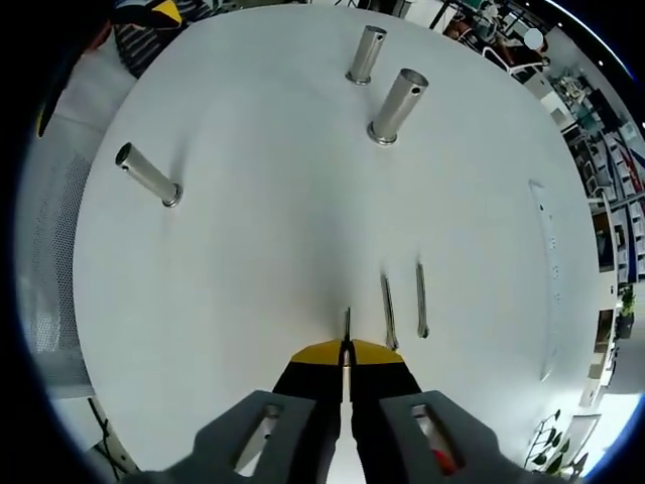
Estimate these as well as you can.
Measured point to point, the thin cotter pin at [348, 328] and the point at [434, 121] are 20.4 cm apart.
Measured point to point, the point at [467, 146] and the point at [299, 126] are 16.7 cm apart.
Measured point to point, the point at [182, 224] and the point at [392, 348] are 16.3 cm apart.
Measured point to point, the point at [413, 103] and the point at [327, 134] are 6.9 cm apart.
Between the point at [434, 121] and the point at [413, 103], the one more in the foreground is the point at [413, 103].
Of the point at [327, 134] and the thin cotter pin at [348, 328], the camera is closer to the thin cotter pin at [348, 328].
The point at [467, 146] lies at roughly 17.4 cm from the camera.
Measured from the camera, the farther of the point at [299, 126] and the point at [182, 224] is the point at [299, 126].
